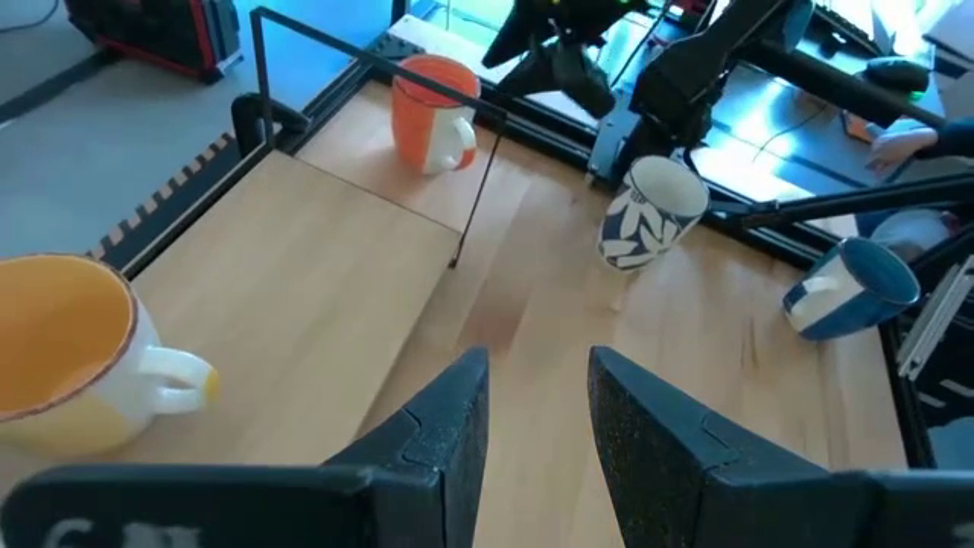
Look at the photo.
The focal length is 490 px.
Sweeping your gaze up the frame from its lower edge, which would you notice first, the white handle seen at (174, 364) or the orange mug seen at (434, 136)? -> The white handle.
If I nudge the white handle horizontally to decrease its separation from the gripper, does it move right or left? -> Right.
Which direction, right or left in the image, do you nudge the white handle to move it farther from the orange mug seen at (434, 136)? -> Left.
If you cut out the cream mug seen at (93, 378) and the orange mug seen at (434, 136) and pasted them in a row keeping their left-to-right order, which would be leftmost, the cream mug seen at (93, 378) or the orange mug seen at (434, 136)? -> The cream mug.
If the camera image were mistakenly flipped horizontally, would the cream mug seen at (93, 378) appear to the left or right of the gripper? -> Right.
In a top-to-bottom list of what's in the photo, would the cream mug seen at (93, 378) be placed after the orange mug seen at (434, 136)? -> Yes.
